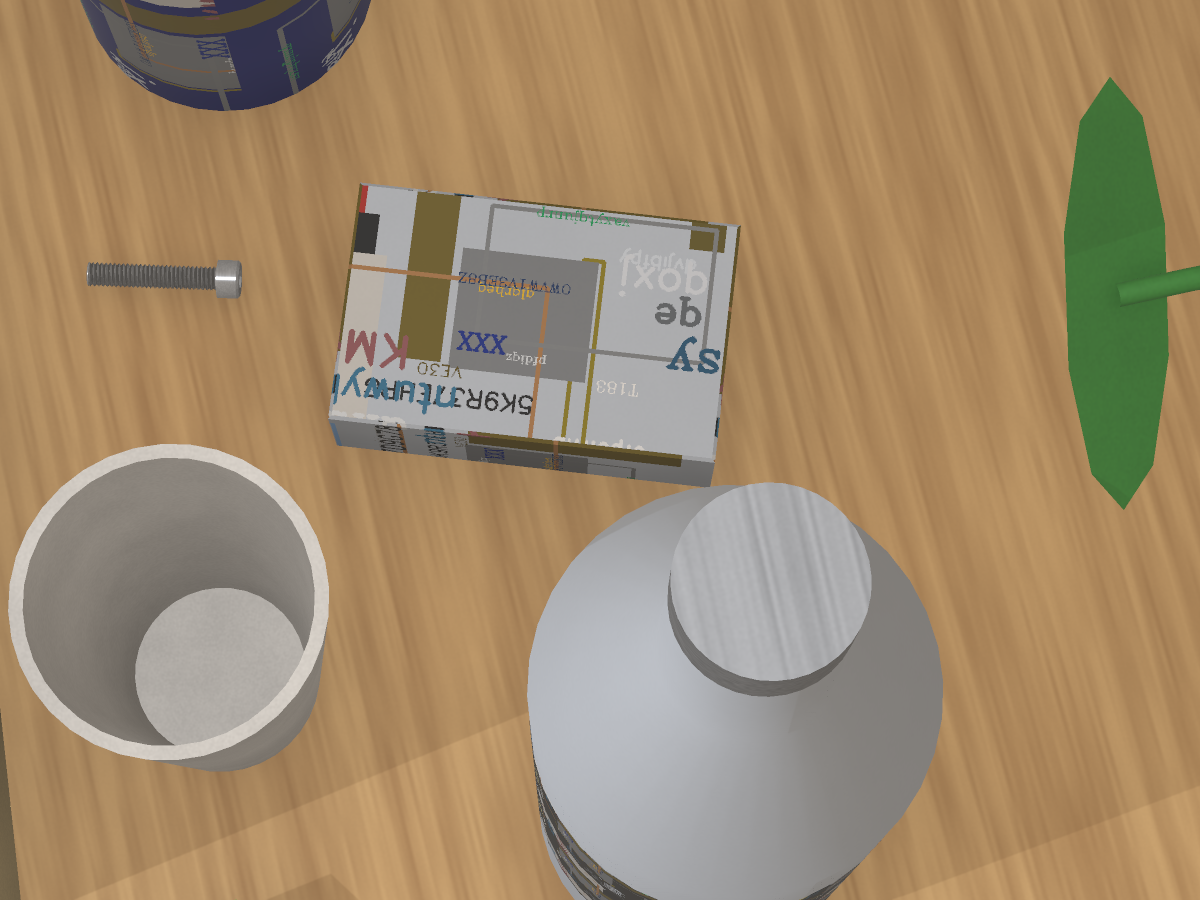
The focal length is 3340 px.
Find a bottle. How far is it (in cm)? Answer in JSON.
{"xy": [729, 700], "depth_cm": 52.4}
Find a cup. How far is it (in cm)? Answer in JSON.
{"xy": [173, 608], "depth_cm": 79.6}
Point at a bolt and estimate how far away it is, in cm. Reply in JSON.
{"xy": [170, 277], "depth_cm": 81.1}
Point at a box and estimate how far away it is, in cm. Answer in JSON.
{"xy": [534, 335], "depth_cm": 78.3}
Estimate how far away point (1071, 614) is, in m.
0.802
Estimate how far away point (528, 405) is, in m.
0.780
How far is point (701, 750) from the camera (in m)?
0.562
